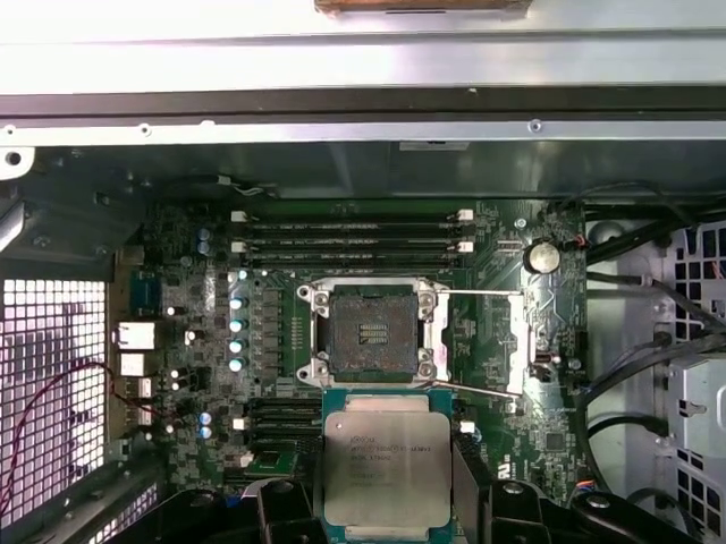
**Question:** Guess how far the point at [59, 78] is from the lens. I need it in centimetres. Format: JSON
**Answer:** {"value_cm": 32.9}

**Question:** What's the camera depth reading for the point at [180, 449] in centimetres? Format: JSON
**Answer:** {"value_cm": 30.6}

**Question:** How far away does the point at [633, 184] sit from the point where this was shot in centimetres? Format: JSON
**Answer:** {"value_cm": 25.8}

